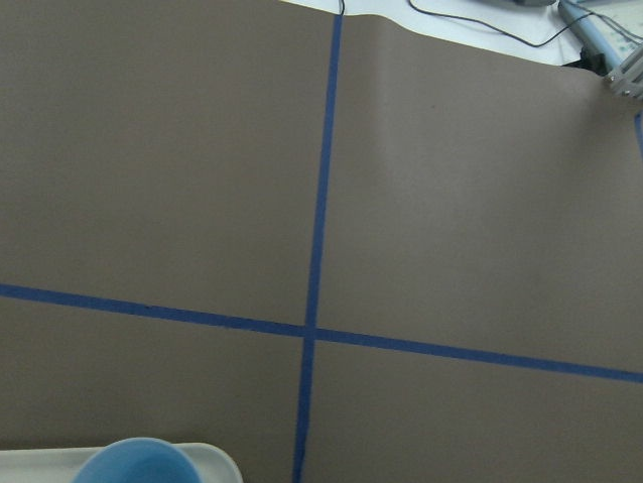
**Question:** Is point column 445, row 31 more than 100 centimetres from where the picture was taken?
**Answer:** Nope

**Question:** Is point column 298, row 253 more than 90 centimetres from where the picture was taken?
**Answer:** Nope

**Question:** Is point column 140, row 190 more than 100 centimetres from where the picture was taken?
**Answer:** Nope

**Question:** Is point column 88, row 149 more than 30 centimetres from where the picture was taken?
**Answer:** Yep

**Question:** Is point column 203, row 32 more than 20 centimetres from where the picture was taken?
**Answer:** Yep

